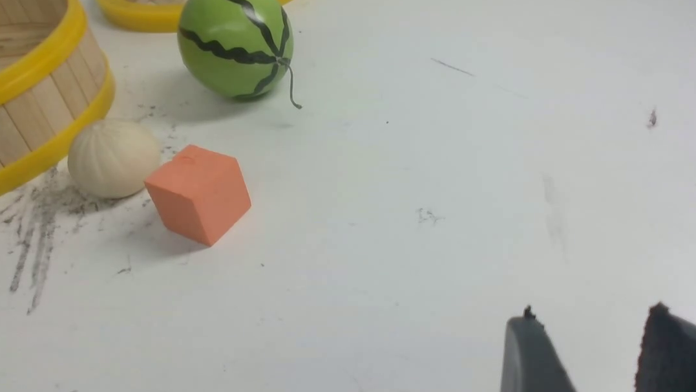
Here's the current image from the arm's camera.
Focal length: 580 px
[INFO] depth of the point at 485,193 (cm): 30.6
[INFO] shallower of the point at 243,294 and the point at 163,13: point at 243,294
[INFO] lens-to-point at 186,197 distance (cm): 29.2
[INFO] distant one of the point at 22,227, the point at 388,273: point at 22,227
[INFO] viewer distance to the point at 468,119 (cm): 35.6
[INFO] direct distance the point at 485,193–the point at 243,294 (cm): 13.4
